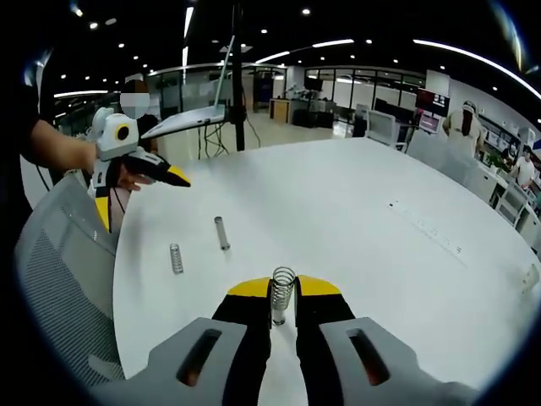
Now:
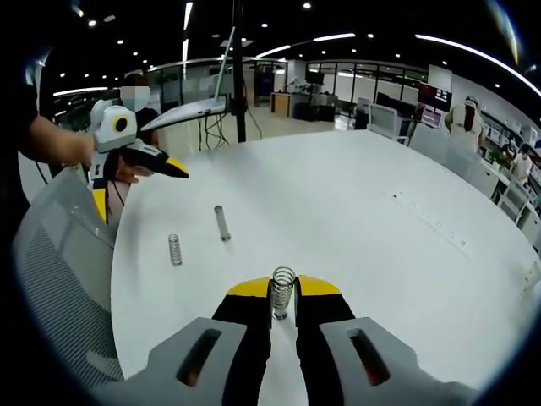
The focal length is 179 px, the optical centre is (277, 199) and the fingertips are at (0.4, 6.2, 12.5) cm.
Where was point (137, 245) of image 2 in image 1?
[139, 253]
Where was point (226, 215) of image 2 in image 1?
[225, 225]
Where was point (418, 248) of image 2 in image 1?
[413, 255]
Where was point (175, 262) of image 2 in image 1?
[176, 270]
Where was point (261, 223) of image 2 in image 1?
[259, 233]
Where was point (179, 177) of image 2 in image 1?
[181, 185]
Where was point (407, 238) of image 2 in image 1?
[403, 246]
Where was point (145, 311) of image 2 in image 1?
[148, 317]
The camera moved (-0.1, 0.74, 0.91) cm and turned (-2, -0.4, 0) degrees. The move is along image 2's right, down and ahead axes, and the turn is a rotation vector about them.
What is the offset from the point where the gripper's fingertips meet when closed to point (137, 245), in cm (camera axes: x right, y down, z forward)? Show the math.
Match in image 1: (139, 253)
Lens distortion: too large to triangulate
Depth ~ 22.4 cm
Right of the camera ~ -23.5 cm
Down from the camera ~ 7.7 cm
From the fingertips = (right, down, depth) - fingertips = (-23.5, 7.7, 22.4) - (0.4, 6.2, 12.5) = (-23.9, 1.5, 9.9) cm
Between the fingers? no
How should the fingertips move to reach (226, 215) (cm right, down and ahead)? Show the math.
Match in image 1: (225, 225)
Lens distortion: small
Without the rotation = (225, 225) rotated by (2, 0.4, 0) degrees = (227, 219)
Parallax in y = 219 - 215 = 4 px, too small to triangulate
Depth ~ 30.1 cm
Right of the camera ~ -9.0 cm
Down from the camera ~ 2.7 cm
From the fingertips = (right, down, depth) - fingertips = (-9.0, 2.7, 30.1) - (0.4, 6.2, 12.5) = (-9.4, -3.5, 17.6) cm
Between the fingers? no
